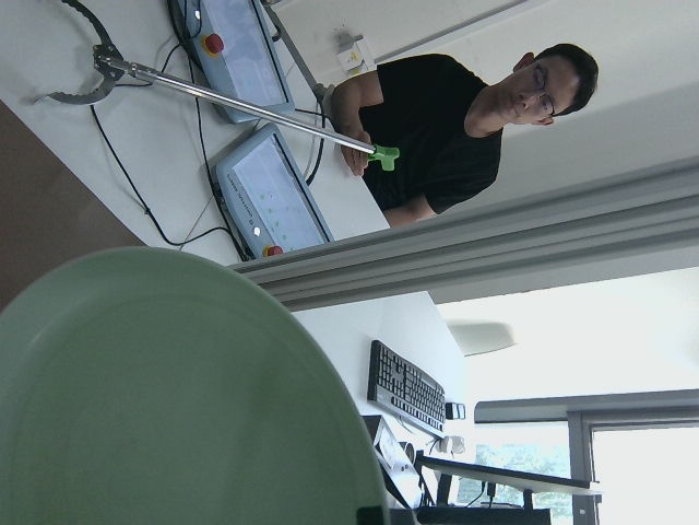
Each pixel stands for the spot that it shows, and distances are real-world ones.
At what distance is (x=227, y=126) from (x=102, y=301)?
70.7 cm

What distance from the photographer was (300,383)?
187mm

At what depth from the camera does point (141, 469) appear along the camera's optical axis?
0.196m

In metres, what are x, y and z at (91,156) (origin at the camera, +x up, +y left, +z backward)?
(0.132, 0.316, -0.620)

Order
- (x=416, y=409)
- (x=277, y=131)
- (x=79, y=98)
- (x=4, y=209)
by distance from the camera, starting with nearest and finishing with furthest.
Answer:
(x=4, y=209) → (x=79, y=98) → (x=277, y=131) → (x=416, y=409)

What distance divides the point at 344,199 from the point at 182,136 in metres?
0.488

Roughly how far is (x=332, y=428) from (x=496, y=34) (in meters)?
2.620

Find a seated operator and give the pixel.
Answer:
(459,121)

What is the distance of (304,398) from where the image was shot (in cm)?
18.7

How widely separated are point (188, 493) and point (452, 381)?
1631 millimetres

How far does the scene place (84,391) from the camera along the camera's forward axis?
20.3 centimetres

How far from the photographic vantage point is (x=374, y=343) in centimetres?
118.2

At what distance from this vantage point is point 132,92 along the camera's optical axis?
2.304 ft

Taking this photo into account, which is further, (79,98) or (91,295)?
(79,98)

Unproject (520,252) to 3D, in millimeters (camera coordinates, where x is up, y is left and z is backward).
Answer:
(10, -134, -400)

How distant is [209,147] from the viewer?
81.1 centimetres

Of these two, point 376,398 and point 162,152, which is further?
point 376,398

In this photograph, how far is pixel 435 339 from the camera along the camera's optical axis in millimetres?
1630
